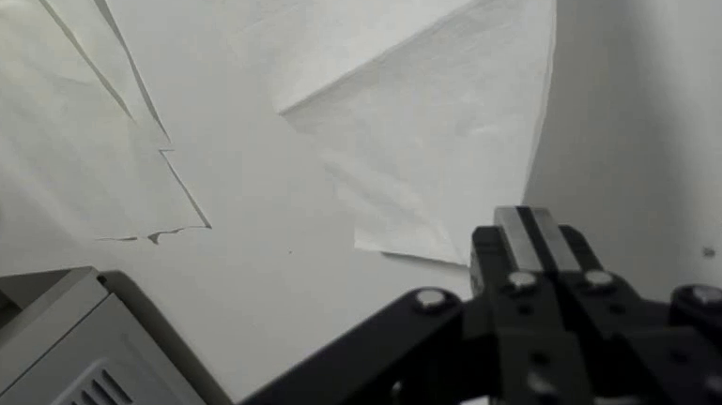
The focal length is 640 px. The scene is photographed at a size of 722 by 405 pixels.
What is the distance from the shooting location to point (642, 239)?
0.273m

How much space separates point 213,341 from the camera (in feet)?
1.764

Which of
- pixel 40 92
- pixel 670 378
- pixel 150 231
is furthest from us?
pixel 150 231

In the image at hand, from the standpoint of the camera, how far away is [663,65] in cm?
22.4

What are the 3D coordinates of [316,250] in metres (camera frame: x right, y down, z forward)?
(-0.026, 0.029, 0.394)

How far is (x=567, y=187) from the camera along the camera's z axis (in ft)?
0.906

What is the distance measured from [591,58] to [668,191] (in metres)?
0.065

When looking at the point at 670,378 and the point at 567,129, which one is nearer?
the point at 670,378

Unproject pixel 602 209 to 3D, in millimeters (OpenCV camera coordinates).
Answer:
(105, 3, 275)

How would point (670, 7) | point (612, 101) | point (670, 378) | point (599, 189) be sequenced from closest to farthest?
point (670, 378), point (670, 7), point (612, 101), point (599, 189)

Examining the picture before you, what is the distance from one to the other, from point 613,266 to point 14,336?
0.407m

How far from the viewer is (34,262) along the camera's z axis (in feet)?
2.026

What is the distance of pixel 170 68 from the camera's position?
14.04 inches

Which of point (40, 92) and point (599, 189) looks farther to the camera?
point (40, 92)

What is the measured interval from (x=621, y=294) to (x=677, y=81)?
136 mm

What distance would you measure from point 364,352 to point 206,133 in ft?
0.962

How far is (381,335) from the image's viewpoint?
4.33 inches

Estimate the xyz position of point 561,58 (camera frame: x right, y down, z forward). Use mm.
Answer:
(78, -56, 241)

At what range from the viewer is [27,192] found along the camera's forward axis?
53.6 cm

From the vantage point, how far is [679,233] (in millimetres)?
263

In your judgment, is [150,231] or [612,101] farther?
[150,231]

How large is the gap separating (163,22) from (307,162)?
10.4cm

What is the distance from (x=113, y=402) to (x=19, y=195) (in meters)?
0.187
